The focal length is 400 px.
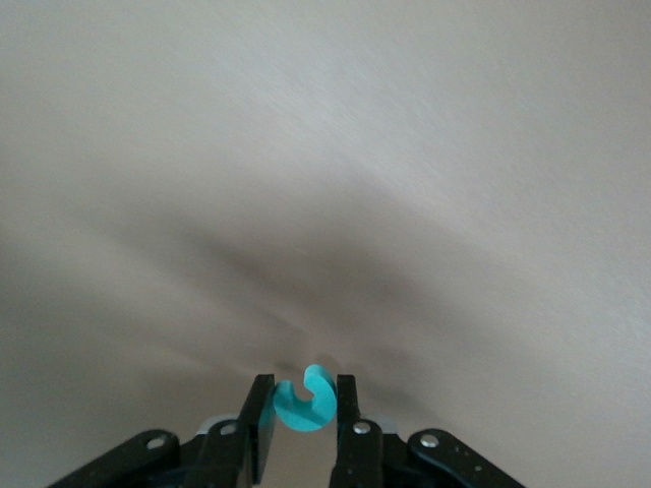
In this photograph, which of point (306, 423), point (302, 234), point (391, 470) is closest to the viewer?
point (391, 470)

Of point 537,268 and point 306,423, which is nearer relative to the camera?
point 306,423

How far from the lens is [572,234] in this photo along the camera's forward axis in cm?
16.9

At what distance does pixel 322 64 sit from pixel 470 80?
0.060 m

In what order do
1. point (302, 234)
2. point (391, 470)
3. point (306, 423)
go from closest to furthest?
point (391, 470) < point (306, 423) < point (302, 234)

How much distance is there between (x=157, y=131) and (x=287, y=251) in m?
0.073

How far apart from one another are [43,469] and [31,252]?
0.349 feet

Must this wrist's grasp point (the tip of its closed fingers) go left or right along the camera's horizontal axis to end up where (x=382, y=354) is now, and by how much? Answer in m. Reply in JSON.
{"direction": "right", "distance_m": 0.035}

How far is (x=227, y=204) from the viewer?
0.168 m

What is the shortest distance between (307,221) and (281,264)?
0.073ft

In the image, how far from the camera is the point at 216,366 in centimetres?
18.0

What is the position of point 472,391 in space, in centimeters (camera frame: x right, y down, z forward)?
(6.7, 6.7, 18.2)

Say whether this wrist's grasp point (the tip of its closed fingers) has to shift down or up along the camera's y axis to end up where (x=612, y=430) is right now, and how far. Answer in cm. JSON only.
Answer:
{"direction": "down", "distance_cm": 2.4}

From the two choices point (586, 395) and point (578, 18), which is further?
point (586, 395)

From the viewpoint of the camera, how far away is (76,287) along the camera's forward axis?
0.570 feet

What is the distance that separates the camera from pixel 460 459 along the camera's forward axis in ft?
0.331

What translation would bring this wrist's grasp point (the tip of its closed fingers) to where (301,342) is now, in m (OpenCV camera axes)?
(-0.002, -0.020, 0.014)

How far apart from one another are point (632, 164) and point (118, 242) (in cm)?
22.1

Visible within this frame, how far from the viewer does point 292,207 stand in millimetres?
168

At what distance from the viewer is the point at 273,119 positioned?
16.1 centimetres

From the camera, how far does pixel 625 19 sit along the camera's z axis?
0.506 ft

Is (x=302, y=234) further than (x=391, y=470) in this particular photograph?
Yes

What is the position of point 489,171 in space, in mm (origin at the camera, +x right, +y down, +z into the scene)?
(68, -32, 165)

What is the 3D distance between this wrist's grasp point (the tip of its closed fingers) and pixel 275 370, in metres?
0.022

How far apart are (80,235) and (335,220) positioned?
4.35 inches

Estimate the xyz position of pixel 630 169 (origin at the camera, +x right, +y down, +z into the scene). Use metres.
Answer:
(0.127, -0.033, 0.164)

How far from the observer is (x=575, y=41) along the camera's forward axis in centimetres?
15.6
